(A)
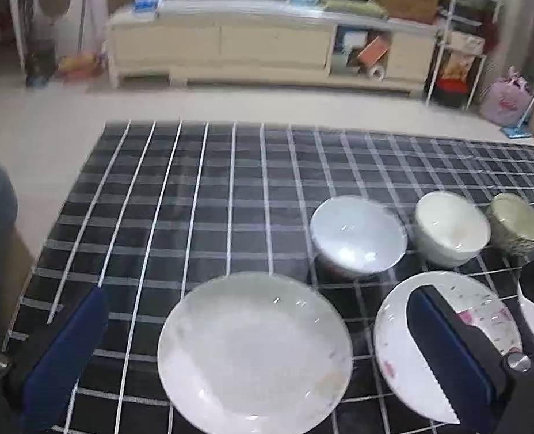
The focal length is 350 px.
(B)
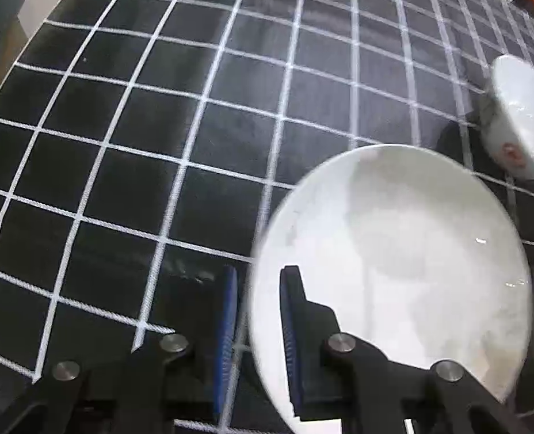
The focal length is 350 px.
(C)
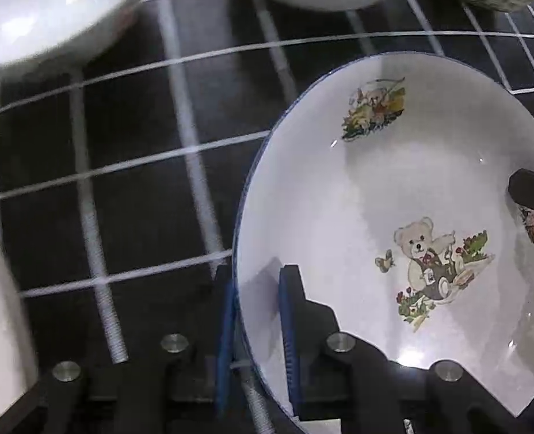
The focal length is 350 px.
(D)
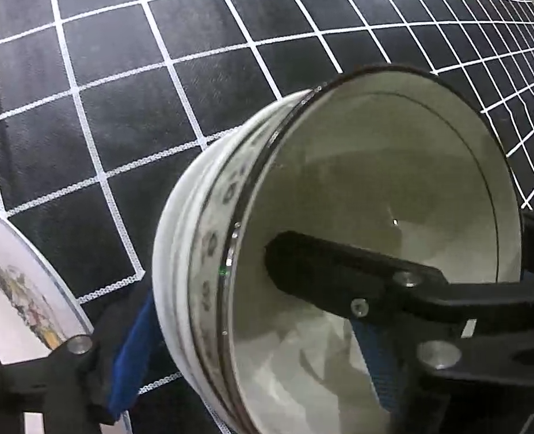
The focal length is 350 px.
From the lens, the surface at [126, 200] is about 14 centimeters away.
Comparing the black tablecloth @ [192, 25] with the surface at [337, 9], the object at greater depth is the surface at [337, 9].
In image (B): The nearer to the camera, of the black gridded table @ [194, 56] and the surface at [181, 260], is the surface at [181, 260].
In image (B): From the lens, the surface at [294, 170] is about 22 centimeters away.
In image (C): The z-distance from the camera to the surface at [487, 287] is 16 centimeters.
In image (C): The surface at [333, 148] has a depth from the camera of 15 centimeters.
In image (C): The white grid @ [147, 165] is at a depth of 15 centimeters.
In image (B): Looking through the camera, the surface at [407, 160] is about 20 centimeters away.
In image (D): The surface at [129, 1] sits 15 centimeters from the camera.
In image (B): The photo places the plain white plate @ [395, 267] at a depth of 20 centimeters.
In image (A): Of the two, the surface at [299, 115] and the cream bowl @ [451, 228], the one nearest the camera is the cream bowl @ [451, 228].
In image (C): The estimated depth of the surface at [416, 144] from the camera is 16 centimeters.
